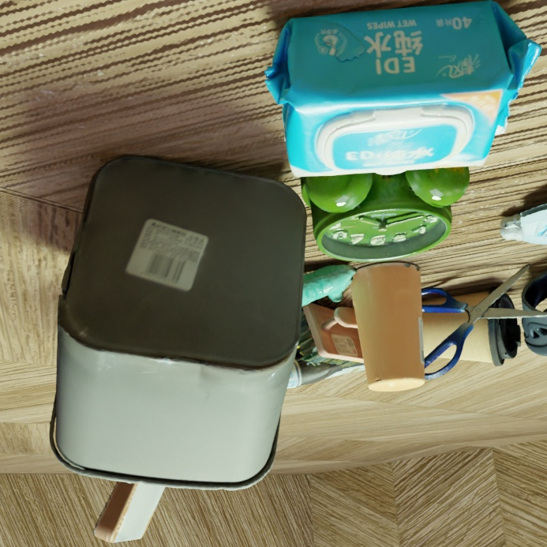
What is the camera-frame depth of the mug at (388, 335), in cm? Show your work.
Edge pixels: (384, 263), (391, 392)
Real size across the view: about 13.5 cm
Size in the image = sqrt((391 - 384)^2 + (392 - 263)^2) = 129 px
Focal length: about 720 px
Depth = focal length * real size / size in the image = 720 * 13.5 / 129 = 75.3 cm
